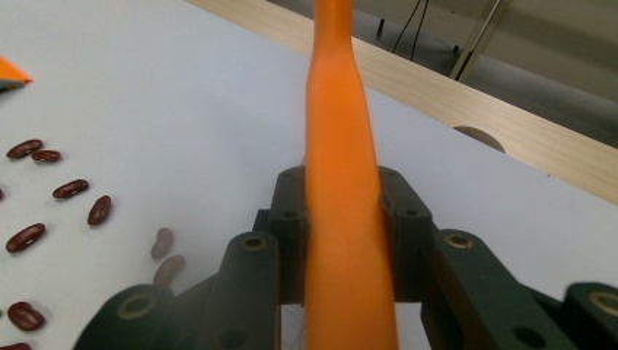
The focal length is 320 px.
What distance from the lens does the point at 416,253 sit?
0.08 m

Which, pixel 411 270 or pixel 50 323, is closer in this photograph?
pixel 411 270

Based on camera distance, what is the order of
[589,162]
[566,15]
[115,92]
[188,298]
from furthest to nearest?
[566,15]
[589,162]
[115,92]
[188,298]

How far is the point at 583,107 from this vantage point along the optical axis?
133.2cm

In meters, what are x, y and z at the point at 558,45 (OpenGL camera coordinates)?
(0.822, 0.423, -1.027)

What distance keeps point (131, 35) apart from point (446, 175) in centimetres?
27.7

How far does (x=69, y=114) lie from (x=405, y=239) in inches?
8.92

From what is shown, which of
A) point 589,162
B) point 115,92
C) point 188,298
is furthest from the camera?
point 589,162

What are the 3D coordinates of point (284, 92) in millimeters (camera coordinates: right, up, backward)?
(-17, 63, -240)

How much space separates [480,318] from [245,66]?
0.814 feet

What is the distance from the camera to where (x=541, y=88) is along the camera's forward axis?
1.43 metres

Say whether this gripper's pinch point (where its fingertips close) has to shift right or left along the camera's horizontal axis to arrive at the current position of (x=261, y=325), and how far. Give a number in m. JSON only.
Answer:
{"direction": "left", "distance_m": 0.016}

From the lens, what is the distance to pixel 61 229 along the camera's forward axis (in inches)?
6.06

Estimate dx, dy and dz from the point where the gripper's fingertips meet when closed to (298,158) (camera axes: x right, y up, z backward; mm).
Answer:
(-15, 19, -86)

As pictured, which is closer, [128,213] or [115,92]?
[128,213]

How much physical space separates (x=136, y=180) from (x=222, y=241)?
0.06m

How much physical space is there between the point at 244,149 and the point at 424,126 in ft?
0.43

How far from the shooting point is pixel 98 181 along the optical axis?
0.17 metres

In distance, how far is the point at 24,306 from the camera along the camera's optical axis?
12.8 cm

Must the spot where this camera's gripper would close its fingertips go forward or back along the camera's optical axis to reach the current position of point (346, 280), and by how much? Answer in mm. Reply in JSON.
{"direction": "back", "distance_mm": 37}

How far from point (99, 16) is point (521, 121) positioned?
39.1 centimetres

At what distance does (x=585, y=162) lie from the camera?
251 millimetres

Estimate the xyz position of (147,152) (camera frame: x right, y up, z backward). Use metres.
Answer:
(-0.096, 0.014, -0.190)

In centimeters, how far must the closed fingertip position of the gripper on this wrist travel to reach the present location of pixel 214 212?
8.2

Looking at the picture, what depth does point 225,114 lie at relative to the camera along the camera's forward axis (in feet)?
0.71

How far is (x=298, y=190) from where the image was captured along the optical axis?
0.09 metres

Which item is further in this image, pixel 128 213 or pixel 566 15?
pixel 566 15
